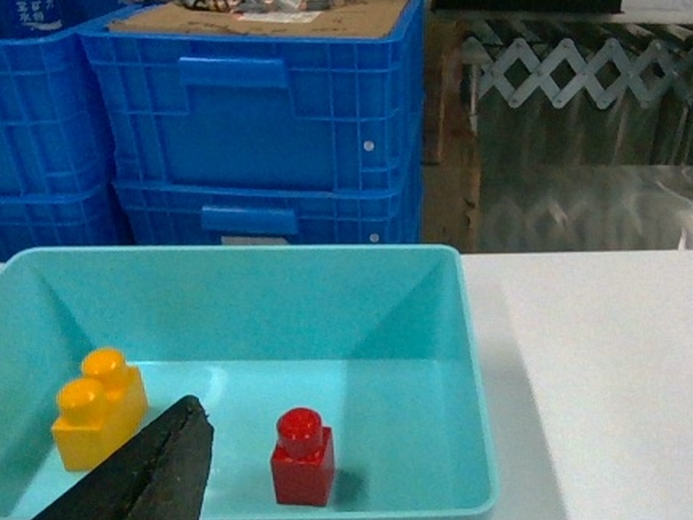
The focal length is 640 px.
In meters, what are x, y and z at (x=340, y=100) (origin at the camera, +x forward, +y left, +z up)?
(0.637, 0.005, 0.156)

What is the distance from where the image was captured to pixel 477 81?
146.4cm

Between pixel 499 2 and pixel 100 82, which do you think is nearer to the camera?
pixel 100 82

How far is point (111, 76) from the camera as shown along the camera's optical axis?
0.667 m

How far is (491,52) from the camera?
1495 millimetres

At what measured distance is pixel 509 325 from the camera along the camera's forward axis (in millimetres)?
542

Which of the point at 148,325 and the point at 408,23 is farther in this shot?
the point at 408,23

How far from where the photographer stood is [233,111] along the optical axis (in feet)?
2.169

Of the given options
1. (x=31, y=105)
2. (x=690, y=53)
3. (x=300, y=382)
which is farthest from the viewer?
(x=690, y=53)

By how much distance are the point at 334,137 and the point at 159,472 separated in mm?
590

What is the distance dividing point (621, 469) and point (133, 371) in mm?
327

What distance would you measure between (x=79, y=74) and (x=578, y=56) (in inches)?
45.85

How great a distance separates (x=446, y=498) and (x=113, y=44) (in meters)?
0.524

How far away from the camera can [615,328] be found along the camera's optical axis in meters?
0.533

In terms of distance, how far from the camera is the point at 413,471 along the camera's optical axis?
0.403 metres

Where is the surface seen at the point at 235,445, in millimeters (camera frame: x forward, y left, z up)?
(432, 72, -122)

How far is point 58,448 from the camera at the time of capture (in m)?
0.408

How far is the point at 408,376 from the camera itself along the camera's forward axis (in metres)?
0.482

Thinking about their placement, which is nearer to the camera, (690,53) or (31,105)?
(31,105)

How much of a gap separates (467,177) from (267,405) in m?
0.719

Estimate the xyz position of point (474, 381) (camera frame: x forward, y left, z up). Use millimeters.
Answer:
(329, -66, -63)

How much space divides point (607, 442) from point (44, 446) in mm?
372

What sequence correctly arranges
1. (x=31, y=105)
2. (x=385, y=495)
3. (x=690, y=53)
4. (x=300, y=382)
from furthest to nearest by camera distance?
1. (x=690, y=53)
2. (x=31, y=105)
3. (x=300, y=382)
4. (x=385, y=495)
